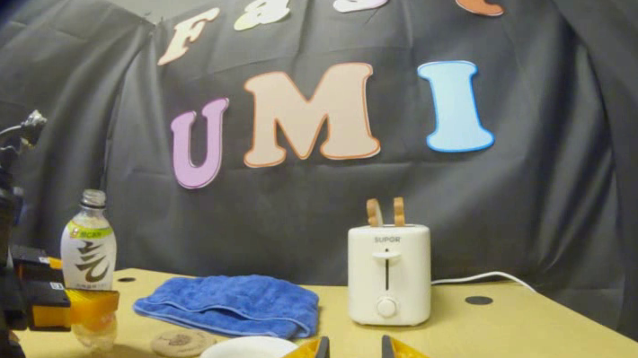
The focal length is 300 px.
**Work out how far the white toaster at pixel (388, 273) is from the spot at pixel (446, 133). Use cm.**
about 53.4 cm

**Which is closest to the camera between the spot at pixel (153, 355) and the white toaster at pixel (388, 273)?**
the spot at pixel (153, 355)

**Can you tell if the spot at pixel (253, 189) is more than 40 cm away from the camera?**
yes

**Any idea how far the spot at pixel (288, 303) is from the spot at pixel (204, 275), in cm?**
about 58.1 cm

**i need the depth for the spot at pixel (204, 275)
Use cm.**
about 90.2 cm

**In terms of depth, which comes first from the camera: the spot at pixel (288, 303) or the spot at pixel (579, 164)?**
the spot at pixel (288, 303)

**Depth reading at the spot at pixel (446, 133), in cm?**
about 76.2 cm

